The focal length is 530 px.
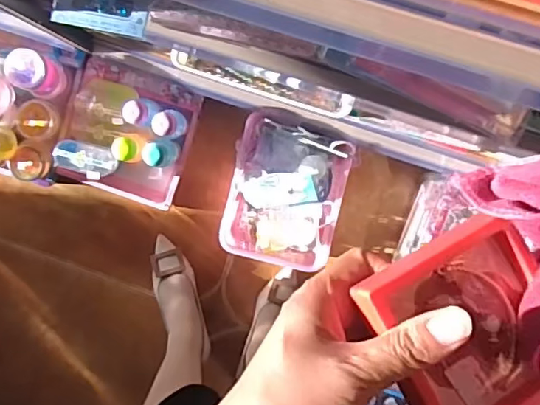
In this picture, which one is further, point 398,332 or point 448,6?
point 448,6

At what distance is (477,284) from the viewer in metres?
0.30

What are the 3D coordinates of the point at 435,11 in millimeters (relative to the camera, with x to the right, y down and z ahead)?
(97, -117, 337)

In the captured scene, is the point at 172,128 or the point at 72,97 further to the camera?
the point at 72,97

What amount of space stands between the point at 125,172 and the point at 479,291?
0.83 meters

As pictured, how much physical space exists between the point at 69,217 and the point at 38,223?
7.0cm

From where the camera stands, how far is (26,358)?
1.07 meters

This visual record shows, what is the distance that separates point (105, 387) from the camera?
43.21 inches

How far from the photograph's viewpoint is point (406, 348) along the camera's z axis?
0.26 m

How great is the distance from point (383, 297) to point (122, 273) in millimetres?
910

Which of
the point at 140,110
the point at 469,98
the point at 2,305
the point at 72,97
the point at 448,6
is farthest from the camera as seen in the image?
the point at 2,305

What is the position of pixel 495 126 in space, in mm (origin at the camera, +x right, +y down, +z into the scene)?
(223, -81, 593)

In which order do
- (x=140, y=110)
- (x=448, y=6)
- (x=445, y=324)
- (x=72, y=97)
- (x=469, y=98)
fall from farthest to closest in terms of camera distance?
(x=72, y=97) → (x=140, y=110) → (x=469, y=98) → (x=448, y=6) → (x=445, y=324)

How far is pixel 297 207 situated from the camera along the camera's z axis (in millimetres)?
1018

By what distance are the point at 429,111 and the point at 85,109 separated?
0.64 m

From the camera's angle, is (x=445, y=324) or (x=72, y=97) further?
(x=72, y=97)

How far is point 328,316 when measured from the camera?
0.917 ft

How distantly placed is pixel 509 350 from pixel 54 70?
0.86m

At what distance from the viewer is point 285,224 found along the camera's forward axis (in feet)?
3.39

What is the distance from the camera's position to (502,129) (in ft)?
1.93

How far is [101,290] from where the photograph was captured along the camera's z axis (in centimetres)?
110.1

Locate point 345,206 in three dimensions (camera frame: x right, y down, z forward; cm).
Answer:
(13.9, 0.4, 111.2)

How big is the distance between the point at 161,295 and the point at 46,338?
28.2 cm
